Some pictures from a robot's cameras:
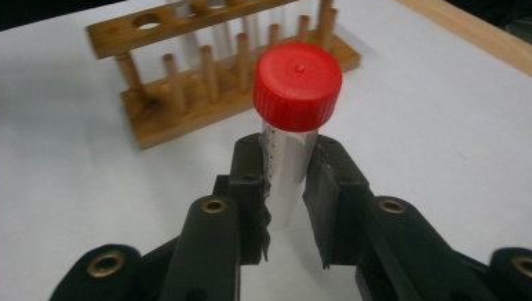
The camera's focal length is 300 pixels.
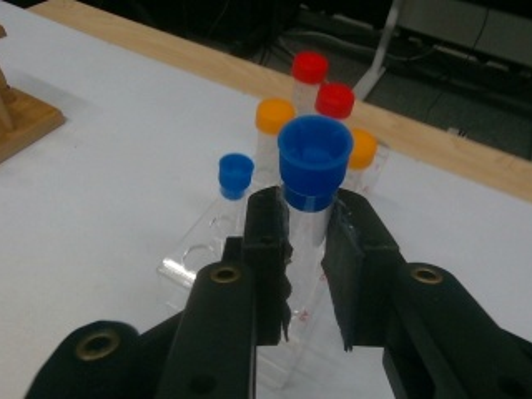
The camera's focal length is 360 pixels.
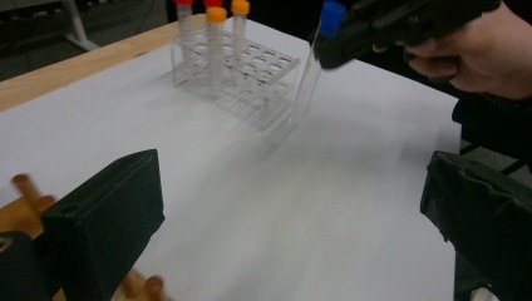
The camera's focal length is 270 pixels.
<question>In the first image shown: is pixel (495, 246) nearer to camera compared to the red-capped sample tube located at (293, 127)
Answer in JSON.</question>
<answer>{"result": false}</answer>
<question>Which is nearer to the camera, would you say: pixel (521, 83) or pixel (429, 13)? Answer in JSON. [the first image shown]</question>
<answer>{"result": "pixel (521, 83)"}</answer>
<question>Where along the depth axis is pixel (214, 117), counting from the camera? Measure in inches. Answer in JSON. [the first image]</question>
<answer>{"result_in": 10.6}</answer>
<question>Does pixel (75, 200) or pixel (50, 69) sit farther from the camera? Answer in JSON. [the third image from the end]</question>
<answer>{"result": "pixel (50, 69)"}</answer>
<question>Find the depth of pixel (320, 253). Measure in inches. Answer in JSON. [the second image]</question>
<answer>{"result_in": 3.7}</answer>
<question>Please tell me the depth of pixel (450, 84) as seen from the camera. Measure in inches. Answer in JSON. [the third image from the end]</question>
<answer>{"result_in": 12.3}</answer>
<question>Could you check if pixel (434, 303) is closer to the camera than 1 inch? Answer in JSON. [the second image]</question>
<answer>{"result": false}</answer>
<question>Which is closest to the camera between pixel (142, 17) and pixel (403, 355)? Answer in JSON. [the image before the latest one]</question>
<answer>{"result": "pixel (403, 355)"}</answer>
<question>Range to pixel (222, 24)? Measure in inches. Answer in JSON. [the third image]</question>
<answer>{"result_in": 12.4}</answer>
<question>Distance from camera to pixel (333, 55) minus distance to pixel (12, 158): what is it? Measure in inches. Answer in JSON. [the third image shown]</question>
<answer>{"result_in": -2.5}</answer>
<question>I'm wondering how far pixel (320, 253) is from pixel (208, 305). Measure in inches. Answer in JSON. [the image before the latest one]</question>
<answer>{"result_in": 1.6}</answer>
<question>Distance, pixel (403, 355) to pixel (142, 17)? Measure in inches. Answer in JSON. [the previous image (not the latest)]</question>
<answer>{"result_in": 64.6}</answer>
